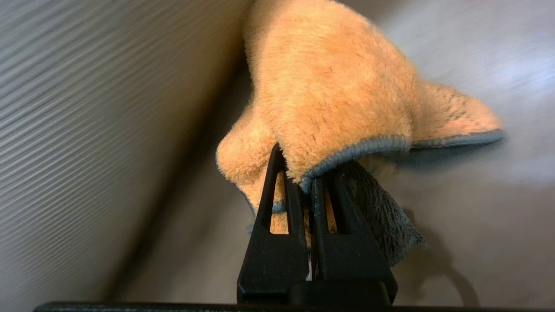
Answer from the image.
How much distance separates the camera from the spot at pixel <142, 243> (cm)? I'd estimate 28.8 centimeters.
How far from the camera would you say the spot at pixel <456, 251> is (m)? Maybe 0.171 meters.
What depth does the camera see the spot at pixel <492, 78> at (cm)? Estimated at 15.4 centimeters.
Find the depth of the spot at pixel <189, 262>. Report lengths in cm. That's 27.5 centimeters.
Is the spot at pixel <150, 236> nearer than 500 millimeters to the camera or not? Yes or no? Yes.
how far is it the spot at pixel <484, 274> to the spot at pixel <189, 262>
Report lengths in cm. 24.0 centimeters
